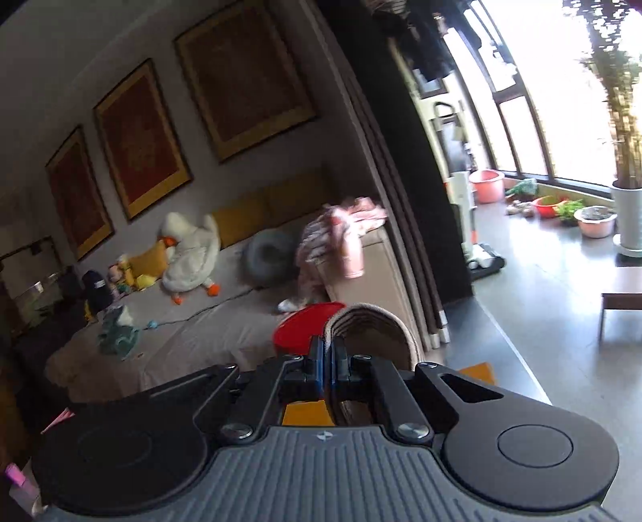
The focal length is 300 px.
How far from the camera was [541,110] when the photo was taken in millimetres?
1868

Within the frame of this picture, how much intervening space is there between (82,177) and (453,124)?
13.921 feet

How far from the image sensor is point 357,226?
0.97 m

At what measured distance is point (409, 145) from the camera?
50.38 inches

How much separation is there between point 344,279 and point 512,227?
2004mm

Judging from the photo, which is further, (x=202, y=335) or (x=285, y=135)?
(x=285, y=135)

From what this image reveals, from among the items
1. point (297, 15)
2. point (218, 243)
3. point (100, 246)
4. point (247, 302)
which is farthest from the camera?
point (100, 246)

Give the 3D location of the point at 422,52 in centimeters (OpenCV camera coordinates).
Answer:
(88.8, -198.4, 208.0)

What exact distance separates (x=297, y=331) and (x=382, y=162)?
0.69m

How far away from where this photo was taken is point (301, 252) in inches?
42.05

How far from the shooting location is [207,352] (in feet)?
3.90

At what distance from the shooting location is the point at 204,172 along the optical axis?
1773 mm

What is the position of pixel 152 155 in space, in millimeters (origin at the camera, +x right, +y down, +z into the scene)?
(-1225, -829, 1766)

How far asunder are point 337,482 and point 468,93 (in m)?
4.23

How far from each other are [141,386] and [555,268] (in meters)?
2.45

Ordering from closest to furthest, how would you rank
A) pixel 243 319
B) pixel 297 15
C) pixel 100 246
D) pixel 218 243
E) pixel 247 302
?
1. pixel 297 15
2. pixel 243 319
3. pixel 247 302
4. pixel 218 243
5. pixel 100 246

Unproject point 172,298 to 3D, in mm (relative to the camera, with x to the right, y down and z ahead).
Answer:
(-1014, 179, 1823)

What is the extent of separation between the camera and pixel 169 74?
1.55 m

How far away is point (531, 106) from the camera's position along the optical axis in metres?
1.96

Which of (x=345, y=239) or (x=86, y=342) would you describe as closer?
(x=345, y=239)

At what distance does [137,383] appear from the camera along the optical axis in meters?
1.31

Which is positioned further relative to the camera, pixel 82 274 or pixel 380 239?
pixel 82 274

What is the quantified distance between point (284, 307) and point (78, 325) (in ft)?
7.43
